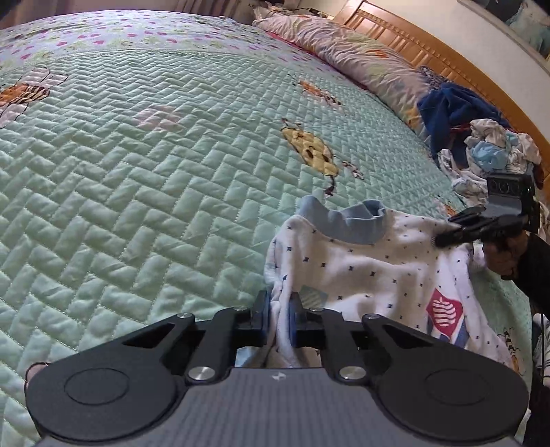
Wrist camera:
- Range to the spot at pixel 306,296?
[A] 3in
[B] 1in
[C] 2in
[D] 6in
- D
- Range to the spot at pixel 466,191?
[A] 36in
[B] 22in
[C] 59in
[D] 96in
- B
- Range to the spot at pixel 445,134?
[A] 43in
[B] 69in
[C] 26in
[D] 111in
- C
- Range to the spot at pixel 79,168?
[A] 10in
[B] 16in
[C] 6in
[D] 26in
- C
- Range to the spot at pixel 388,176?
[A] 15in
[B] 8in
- A
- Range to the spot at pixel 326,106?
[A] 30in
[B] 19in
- B
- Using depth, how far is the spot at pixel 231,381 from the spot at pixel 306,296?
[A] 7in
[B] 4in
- B
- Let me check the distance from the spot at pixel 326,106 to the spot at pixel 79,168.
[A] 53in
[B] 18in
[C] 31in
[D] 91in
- B
